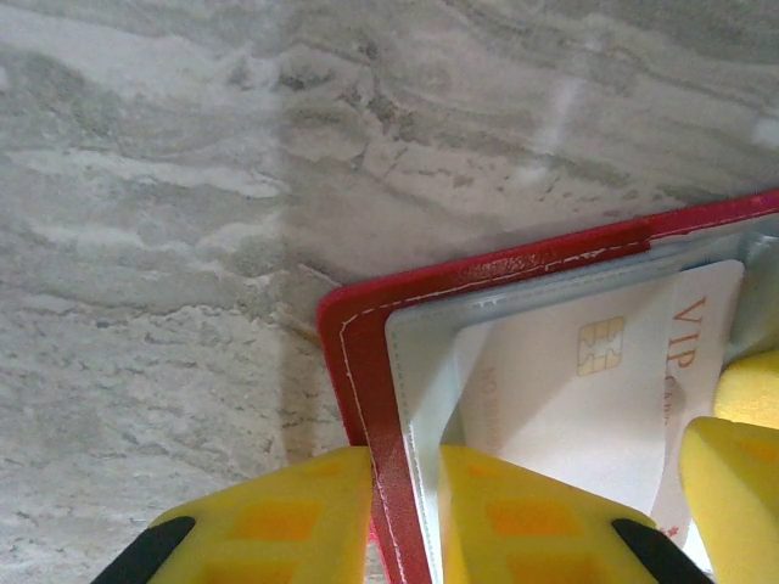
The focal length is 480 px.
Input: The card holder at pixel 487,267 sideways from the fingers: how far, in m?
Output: 0.014 metres right
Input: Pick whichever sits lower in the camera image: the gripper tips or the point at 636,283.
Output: the gripper tips
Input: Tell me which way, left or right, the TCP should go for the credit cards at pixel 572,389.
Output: right
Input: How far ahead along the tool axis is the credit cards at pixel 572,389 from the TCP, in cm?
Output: approx. 0.5 centimetres
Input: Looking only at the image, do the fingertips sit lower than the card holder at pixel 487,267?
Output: yes
